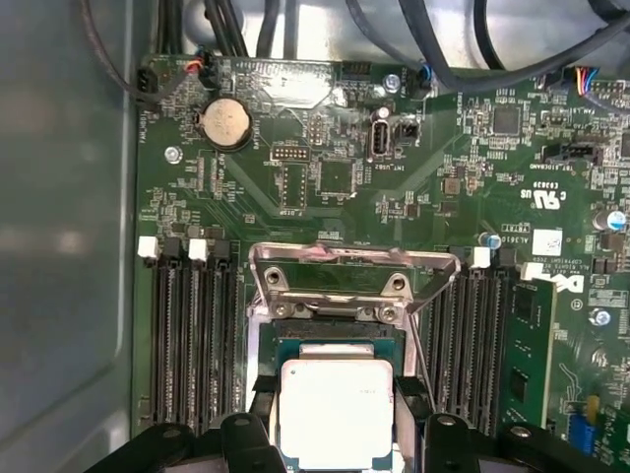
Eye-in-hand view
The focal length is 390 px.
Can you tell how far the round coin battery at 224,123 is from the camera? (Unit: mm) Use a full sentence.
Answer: The photo places the round coin battery at 224,123 at a depth of 167 mm.
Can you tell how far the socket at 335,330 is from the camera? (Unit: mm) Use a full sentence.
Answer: The photo places the socket at 335,330 at a depth of 158 mm.
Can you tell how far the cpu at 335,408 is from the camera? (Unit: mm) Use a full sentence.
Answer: The photo places the cpu at 335,408 at a depth of 143 mm.
